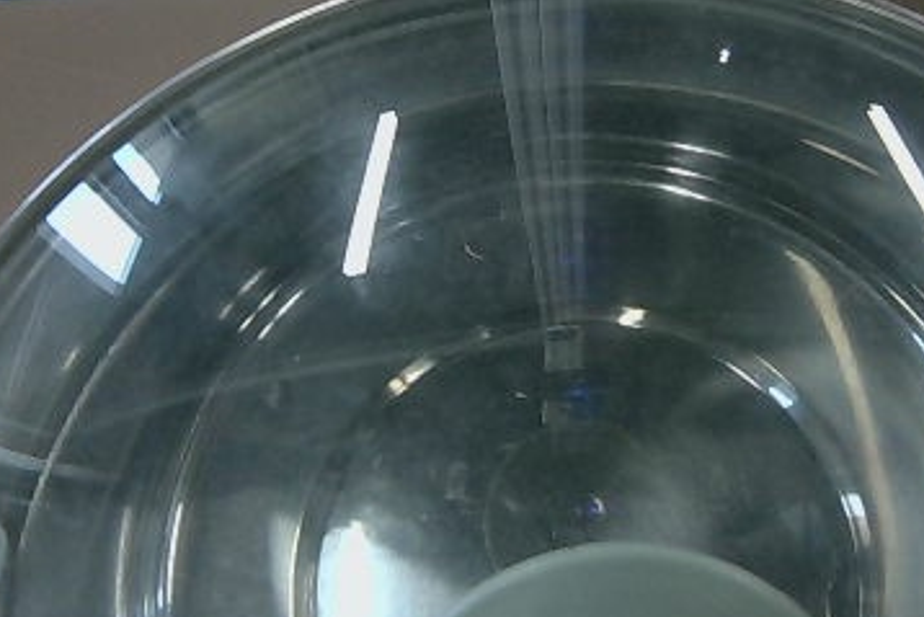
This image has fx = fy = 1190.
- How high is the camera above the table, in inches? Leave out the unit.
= 12.6
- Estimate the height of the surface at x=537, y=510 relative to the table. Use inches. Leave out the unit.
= 1.6
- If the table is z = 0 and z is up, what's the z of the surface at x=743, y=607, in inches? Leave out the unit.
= 6.5
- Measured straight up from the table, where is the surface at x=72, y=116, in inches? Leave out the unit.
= 0.0
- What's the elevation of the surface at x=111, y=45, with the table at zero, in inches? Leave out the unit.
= 0.0
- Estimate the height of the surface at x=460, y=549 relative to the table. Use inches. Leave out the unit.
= 1.5
